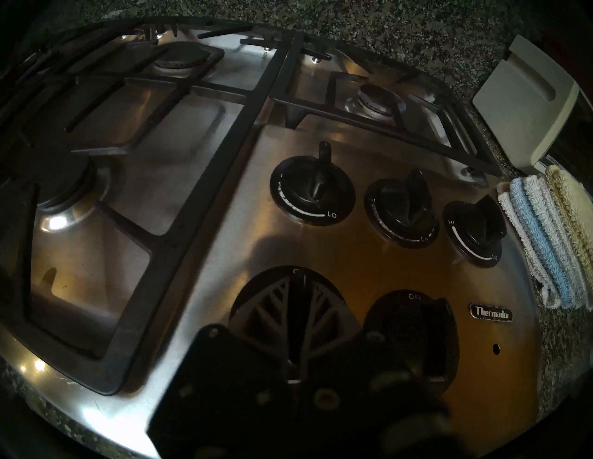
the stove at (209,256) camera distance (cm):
13
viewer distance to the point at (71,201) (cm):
14
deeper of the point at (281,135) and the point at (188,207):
point at (281,135)
